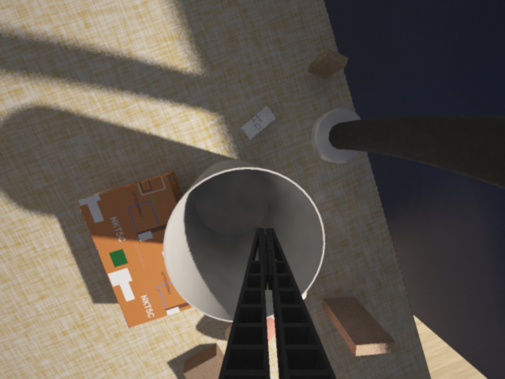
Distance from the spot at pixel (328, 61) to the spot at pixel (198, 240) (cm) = 30.8
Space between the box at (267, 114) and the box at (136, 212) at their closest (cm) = 12.7
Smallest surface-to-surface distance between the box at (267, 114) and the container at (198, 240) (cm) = 3.6
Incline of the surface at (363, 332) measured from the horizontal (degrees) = 90
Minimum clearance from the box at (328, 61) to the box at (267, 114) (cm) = 9.0
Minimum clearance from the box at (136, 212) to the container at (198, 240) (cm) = 1.1
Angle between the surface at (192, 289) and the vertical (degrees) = 0
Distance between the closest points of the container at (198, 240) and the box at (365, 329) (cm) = 19.0
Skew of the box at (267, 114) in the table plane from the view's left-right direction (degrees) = 40
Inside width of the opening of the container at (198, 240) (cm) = 13.7
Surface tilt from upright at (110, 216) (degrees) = 90
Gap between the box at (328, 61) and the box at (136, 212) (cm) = 27.1
